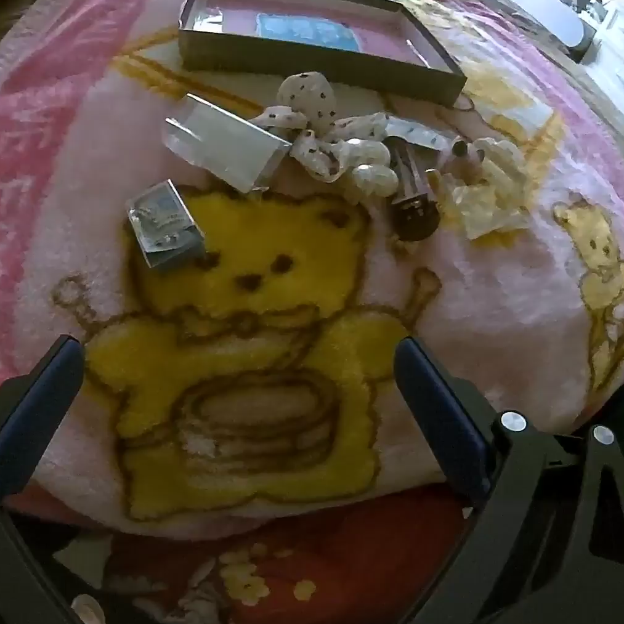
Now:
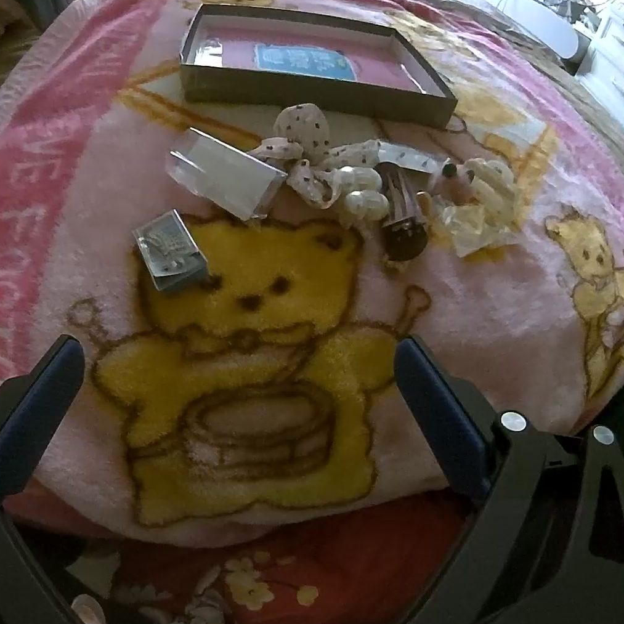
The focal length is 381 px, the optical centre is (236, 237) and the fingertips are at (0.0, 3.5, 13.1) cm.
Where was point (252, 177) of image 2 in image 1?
[253, 147]
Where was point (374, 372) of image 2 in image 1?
[380, 361]
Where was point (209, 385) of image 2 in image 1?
[206, 372]
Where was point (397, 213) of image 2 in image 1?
[406, 190]
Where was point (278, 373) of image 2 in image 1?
[279, 360]
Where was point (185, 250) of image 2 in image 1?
[180, 224]
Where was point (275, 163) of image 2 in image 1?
[278, 132]
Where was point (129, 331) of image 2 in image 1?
[119, 311]
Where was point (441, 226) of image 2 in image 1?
[452, 206]
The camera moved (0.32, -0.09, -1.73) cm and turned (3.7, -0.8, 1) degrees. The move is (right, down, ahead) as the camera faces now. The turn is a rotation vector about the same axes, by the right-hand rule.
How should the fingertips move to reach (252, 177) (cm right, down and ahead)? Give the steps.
Match in image 1: (253, 147)
Lens distortion: small
Without the rotation = (253, 147) rotated by (-3.7, 0.8, -1) degrees = (257, 172)
Shift in x = 257 - 252 = 5 px, too small to triangulate
Depth by eye ≈ 25.1 cm
Right of the camera = (x - centre x) · depth / focal length = (252 - 236) · 25.1 / 381 = 1.1 cm
Down from the camera = (y - centre y) · depth / focal length = (177 - 237) · 25.1 / 381 = -4.0 cm
Offset = (right, down, depth) - fingertips = (1.1, -4.0, 25.1) - (0.0, 3.5, 13.1) = (1.1, -7.5, 12.0) cm
If I closed now, would that point be between the fingertips? no
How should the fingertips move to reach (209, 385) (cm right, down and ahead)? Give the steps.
Match in image 1: (206, 372)
Lens distortion: too large to triangulate
Depth by eye ≈ 19.3 cm
Right of the camera ≈ -1.4 cm
Down from the camera ≈ 8.0 cm
Offset = (right, down, depth) - fingertips = (-1.4, 8.0, 19.3) - (0.0, 3.5, 13.1) = (-1.4, 4.5, 6.2) cm
If I closed now, would that point be between the fingertips? no
